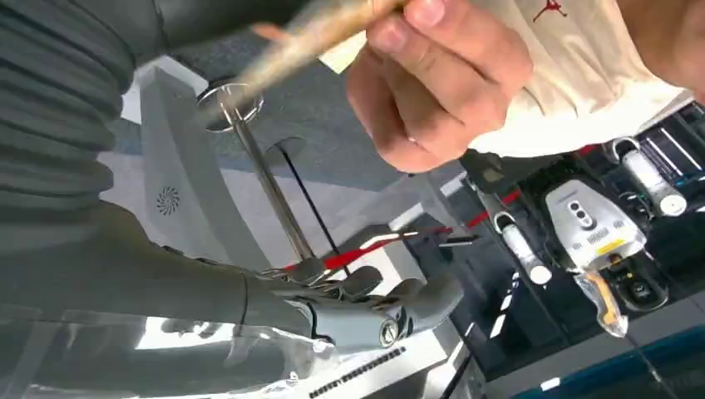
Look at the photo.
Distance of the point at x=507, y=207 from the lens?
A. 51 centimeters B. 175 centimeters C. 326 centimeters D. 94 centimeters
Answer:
B. 175 centimeters
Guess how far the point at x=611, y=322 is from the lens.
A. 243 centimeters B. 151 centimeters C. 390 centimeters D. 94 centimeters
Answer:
B. 151 centimeters
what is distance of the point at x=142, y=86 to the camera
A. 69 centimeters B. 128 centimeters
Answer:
B. 128 centimeters
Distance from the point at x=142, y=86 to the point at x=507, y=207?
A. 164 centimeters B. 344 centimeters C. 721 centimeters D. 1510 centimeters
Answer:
A. 164 centimeters
